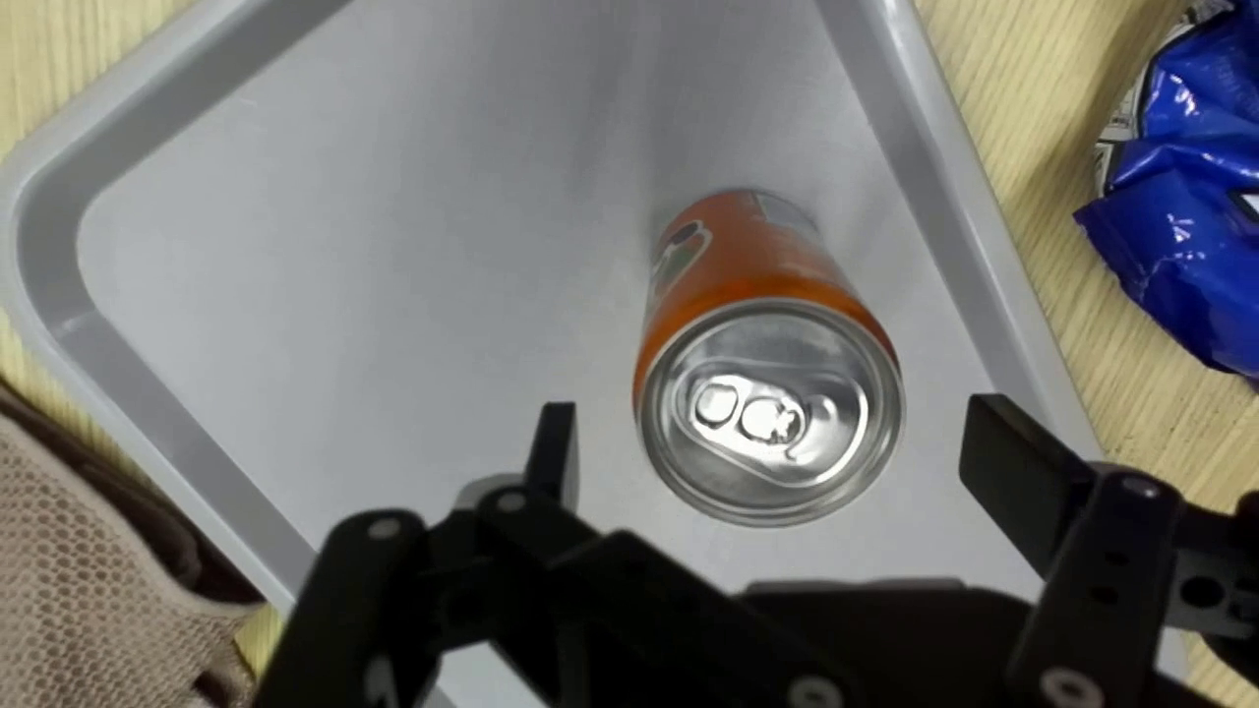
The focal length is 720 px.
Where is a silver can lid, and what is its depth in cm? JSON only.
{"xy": [771, 409], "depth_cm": 14.6}
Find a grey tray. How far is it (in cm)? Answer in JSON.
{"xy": [334, 212], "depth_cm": 24.2}
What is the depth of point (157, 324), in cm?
26.3
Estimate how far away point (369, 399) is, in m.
0.27
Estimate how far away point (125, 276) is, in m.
0.26
